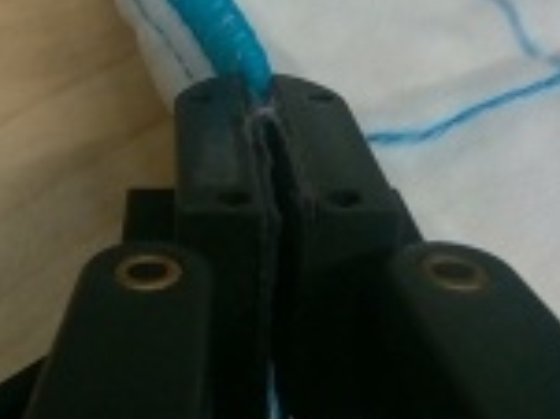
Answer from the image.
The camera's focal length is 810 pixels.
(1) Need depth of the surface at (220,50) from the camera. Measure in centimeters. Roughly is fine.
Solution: 11 centimeters
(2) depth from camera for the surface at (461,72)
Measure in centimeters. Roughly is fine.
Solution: 15 centimeters
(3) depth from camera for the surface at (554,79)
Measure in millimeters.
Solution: 159 millimeters
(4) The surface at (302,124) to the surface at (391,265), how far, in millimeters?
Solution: 24 millimeters
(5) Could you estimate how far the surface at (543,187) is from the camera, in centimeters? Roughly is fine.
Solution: 15 centimeters
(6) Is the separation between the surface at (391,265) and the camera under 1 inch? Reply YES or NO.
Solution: NO
